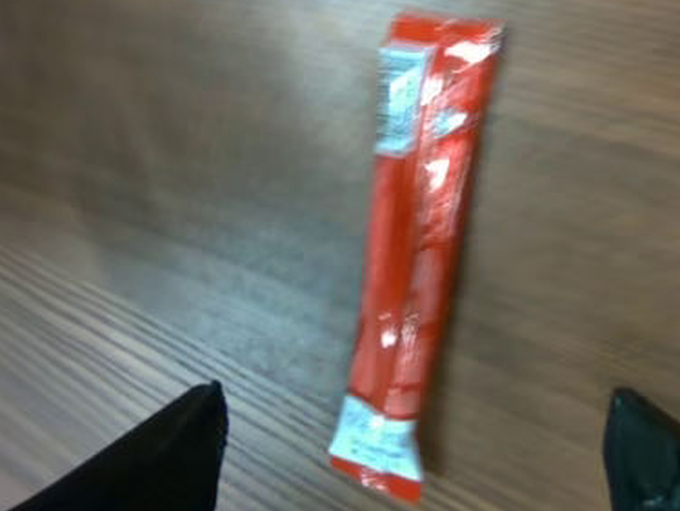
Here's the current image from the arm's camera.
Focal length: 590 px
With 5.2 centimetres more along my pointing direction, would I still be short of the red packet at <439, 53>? Yep.
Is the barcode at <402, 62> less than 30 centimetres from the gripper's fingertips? Yep.
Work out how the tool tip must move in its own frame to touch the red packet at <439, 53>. Right 0.7 centimetres / up 3.7 centimetres / forward 10.7 centimetres.
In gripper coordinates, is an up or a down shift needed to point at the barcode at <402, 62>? Up.
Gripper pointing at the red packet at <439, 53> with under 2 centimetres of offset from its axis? Nope.
